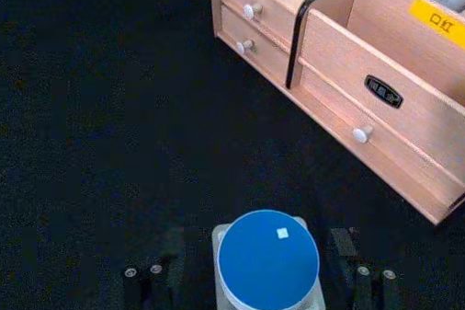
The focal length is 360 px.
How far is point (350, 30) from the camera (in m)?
0.319
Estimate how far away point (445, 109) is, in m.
0.214
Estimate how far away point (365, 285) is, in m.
0.129
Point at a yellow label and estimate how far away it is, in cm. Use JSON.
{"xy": [423, 11], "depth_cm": 25.6}
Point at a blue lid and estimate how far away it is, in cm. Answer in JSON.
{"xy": [267, 253], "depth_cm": 19.0}
